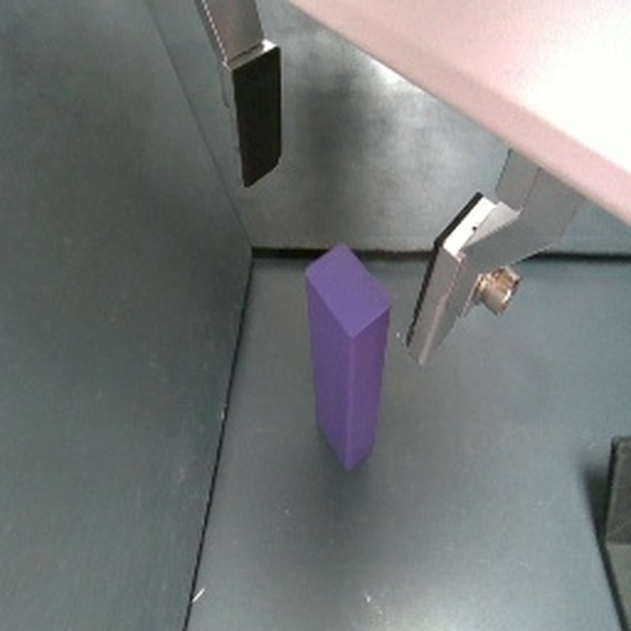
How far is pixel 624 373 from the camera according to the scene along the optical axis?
23.8cm

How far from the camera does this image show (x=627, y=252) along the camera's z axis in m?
0.270

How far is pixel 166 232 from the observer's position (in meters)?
0.240

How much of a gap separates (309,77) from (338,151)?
4.4cm

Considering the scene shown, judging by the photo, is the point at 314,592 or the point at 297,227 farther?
the point at 297,227

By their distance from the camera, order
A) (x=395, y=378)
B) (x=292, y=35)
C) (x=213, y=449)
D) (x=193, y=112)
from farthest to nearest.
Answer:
(x=193, y=112)
(x=292, y=35)
(x=395, y=378)
(x=213, y=449)

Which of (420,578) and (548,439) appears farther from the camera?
(548,439)

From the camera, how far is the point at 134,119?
24.6 cm

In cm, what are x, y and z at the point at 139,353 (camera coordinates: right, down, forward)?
(-9.0, 1.4, 20.5)

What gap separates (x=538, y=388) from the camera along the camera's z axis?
23.7cm

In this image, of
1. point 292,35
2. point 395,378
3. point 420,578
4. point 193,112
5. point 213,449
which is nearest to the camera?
point 420,578

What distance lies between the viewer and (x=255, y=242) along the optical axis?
0.296 meters

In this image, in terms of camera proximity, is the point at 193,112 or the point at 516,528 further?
the point at 193,112

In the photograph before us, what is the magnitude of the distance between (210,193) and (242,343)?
8.6cm

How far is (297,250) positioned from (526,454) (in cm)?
18.7

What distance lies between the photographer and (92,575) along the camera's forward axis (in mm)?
162

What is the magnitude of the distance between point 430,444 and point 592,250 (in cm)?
16.6

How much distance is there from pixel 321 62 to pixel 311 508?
0.223 meters

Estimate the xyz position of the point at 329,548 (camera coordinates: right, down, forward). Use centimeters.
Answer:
(1.1, 9.1, 20.3)

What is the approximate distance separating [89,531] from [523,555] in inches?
8.19

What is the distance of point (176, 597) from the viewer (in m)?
0.184

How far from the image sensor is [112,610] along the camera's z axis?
0.538 feet

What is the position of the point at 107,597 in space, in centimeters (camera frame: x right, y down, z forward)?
(-8.6, 9.0, 16.4)
